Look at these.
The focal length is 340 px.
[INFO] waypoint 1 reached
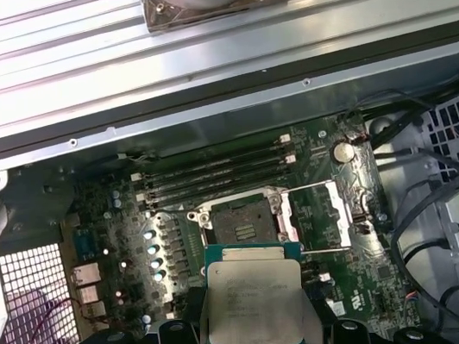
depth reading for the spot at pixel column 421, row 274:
34.1 cm
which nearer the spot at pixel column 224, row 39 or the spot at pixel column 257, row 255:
The spot at pixel column 257, row 255
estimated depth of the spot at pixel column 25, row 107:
37.8 cm
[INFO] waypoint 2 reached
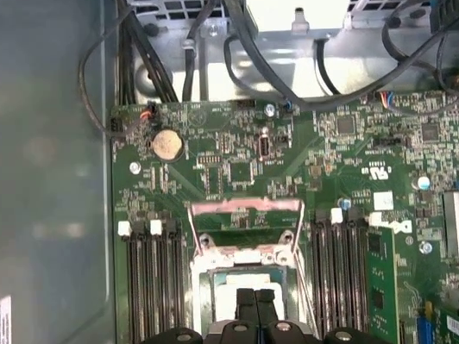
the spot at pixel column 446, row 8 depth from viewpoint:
17.9 cm
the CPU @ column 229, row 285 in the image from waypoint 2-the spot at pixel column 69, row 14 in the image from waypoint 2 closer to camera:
The spot at pixel column 69, row 14 in the image from waypoint 2
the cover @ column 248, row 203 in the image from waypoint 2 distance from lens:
23.2 cm
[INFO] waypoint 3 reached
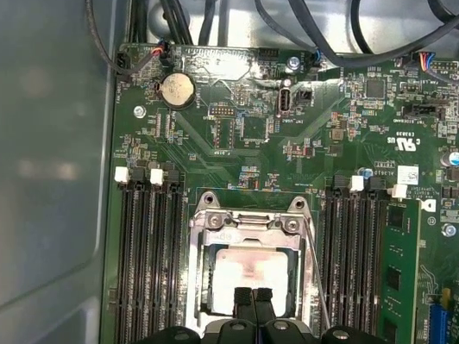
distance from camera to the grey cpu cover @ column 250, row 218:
20.5 cm
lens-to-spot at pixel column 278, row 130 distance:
21.2 cm
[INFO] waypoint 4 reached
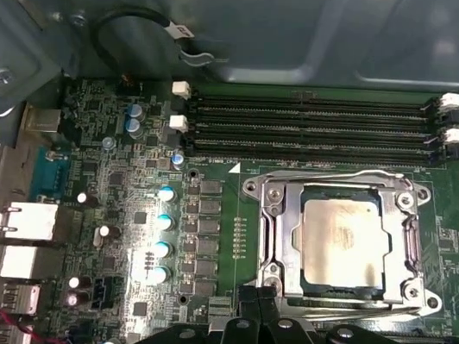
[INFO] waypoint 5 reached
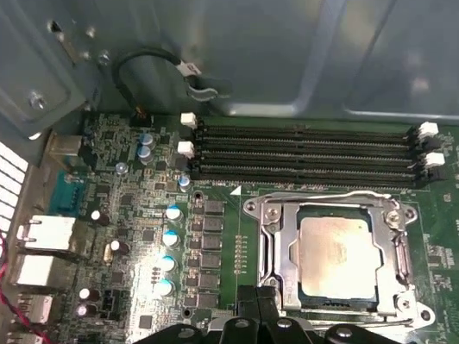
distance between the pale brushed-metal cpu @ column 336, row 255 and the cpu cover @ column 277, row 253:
3.2 cm
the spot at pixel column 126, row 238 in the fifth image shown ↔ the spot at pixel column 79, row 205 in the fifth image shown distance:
3.6 cm
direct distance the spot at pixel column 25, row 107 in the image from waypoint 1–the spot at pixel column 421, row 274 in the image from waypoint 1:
45.6 cm
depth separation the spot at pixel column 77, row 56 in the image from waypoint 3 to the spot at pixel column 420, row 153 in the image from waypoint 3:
3.8 cm
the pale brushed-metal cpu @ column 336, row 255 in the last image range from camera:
18.5 cm
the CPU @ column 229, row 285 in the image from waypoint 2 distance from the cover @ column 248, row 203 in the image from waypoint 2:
5.5 cm
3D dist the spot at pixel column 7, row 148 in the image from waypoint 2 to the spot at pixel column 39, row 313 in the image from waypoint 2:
7.4 cm
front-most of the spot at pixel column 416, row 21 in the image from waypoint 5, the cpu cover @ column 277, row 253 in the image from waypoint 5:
The spot at pixel column 416, row 21 in the image from waypoint 5
